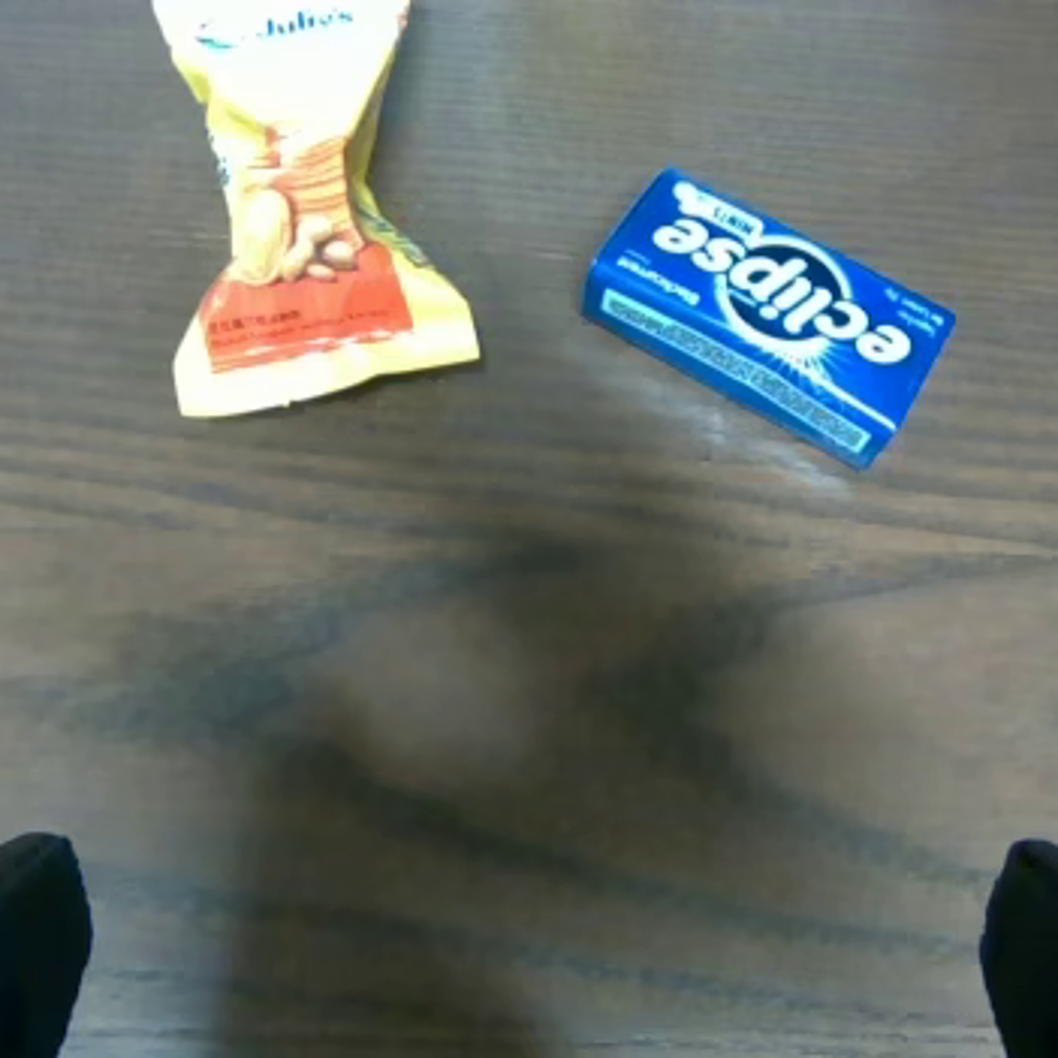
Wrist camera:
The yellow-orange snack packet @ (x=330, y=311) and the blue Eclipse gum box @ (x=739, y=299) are 8.9 centimeters apart.
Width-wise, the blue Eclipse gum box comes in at 3.8 centimeters.
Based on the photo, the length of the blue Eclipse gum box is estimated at 7.6 centimeters.
